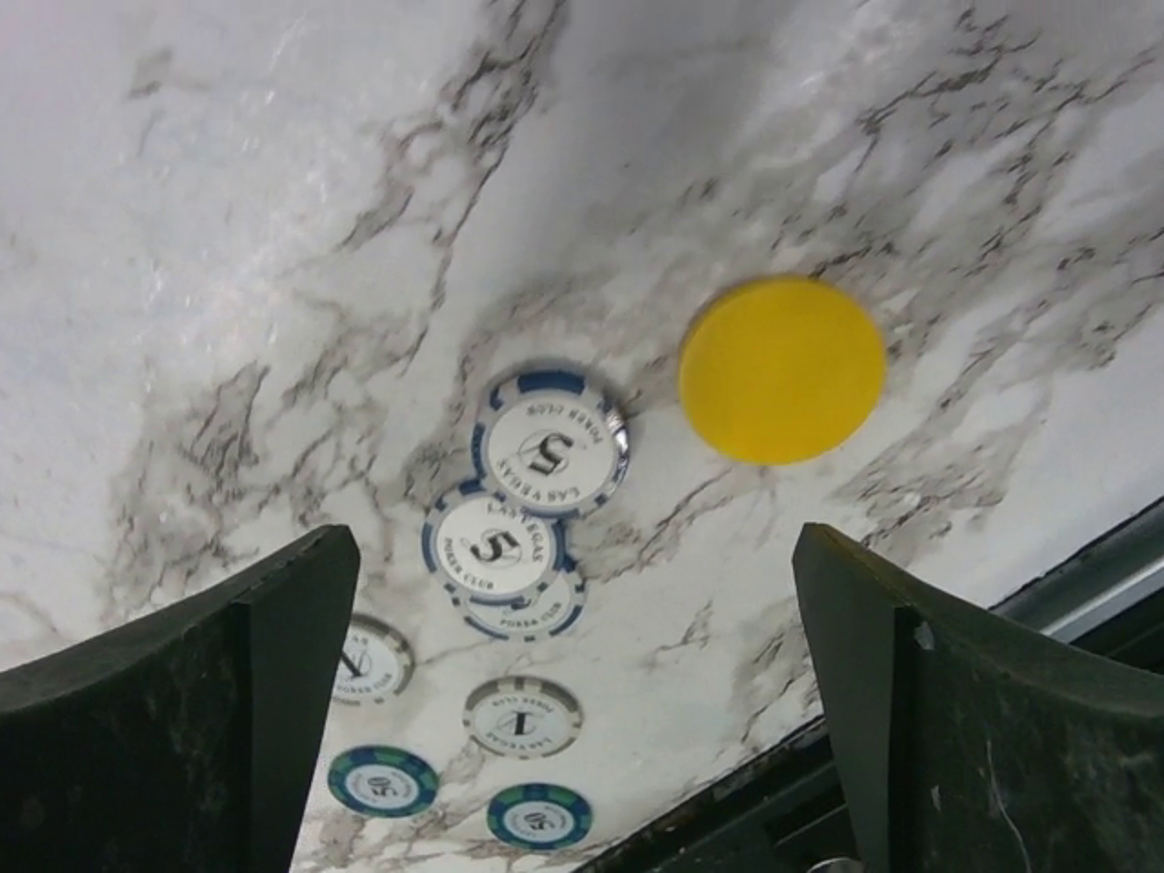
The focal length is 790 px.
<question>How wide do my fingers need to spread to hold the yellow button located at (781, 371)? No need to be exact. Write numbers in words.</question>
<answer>Forty-nine millimetres</answer>
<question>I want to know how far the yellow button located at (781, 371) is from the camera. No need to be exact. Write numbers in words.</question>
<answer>One hundred ninety-two millimetres</answer>
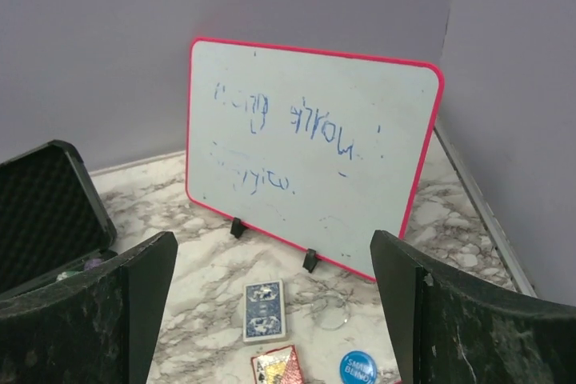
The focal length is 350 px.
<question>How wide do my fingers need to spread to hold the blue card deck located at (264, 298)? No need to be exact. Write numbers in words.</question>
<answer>Sixty-five millimetres</answer>
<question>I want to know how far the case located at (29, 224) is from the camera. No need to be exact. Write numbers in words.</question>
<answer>Six hundred twenty-three millimetres</answer>
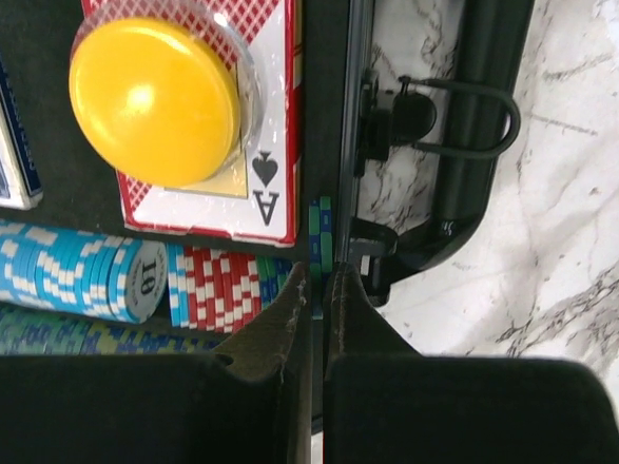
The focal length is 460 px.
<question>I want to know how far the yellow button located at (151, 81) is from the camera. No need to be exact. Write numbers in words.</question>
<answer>One hundred twenty-seven millimetres</answer>
